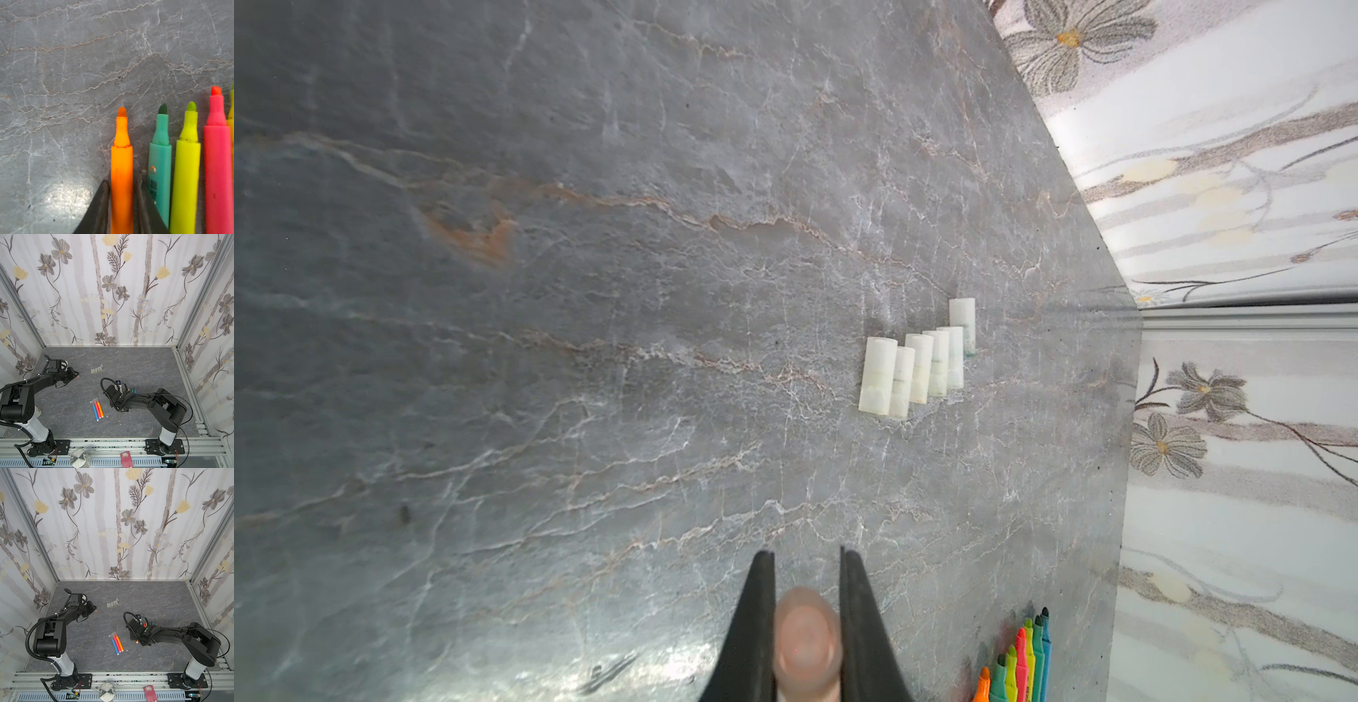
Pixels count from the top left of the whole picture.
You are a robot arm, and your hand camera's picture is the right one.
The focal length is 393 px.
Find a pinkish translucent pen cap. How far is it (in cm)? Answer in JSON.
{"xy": [805, 644], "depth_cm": 6.6}
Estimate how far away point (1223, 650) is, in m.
0.568
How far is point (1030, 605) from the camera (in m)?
0.364
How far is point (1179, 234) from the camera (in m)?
0.523
